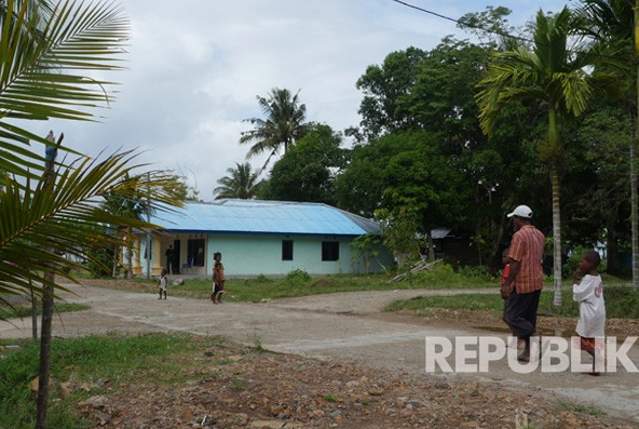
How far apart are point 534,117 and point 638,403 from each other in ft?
87.8

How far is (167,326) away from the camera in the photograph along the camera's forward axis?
1417cm

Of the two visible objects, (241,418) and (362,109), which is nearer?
(241,418)

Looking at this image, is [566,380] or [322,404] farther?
[566,380]

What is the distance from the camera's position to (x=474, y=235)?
35511 mm

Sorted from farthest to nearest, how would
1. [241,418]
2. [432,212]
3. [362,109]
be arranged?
[362,109] → [432,212] → [241,418]

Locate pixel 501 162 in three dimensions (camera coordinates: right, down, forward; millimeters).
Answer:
(7754, -2209, 31613)

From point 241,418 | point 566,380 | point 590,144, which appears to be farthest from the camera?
point 590,144

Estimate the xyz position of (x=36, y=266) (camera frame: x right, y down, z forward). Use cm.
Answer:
(-114, 21, 305)

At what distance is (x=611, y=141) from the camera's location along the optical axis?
739 inches

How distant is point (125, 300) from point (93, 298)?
3.74ft

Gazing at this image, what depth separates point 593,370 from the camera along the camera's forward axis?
26.8 ft

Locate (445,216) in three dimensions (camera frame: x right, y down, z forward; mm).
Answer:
(5608, 94, 33171)

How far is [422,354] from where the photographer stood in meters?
9.95

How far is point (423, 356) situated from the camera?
9.84 metres

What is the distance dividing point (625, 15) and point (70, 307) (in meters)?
14.3

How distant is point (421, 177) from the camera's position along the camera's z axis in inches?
1273

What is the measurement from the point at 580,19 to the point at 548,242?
16.7m

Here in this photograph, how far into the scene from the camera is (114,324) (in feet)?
48.1

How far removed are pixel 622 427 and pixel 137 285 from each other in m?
24.7

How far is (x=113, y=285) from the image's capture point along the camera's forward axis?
2804cm

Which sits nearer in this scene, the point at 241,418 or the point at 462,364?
the point at 241,418

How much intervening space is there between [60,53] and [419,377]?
5655 mm
